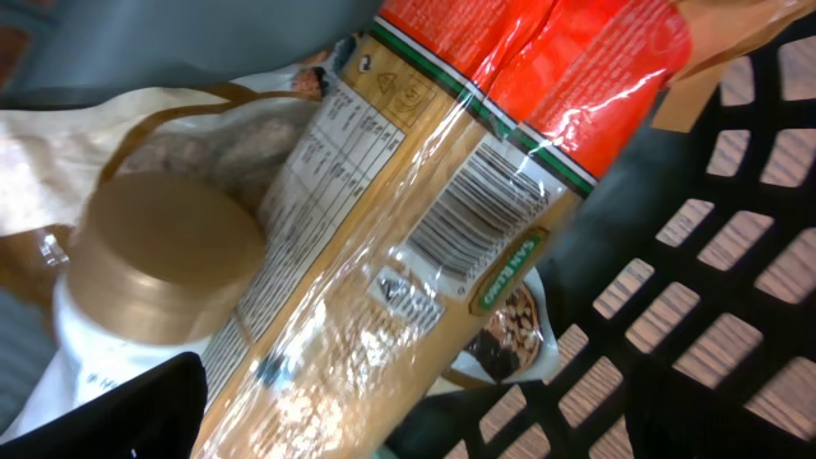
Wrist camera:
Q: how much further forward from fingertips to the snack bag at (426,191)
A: Around 2.9 cm forward.
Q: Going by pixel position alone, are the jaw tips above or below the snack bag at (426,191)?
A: In the photo, the jaw tips are below the snack bag at (426,191).
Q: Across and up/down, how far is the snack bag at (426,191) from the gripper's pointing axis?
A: Go 0.5 cm right and 3.5 cm up.
